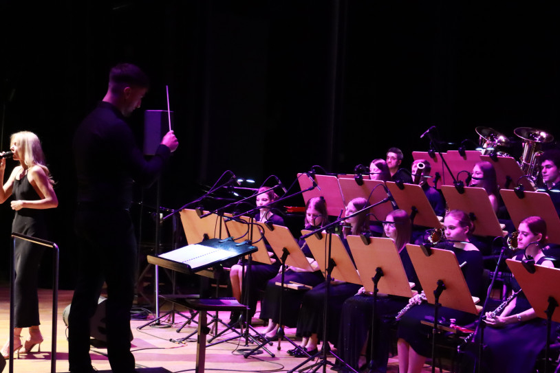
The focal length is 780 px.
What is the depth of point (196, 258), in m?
4.137
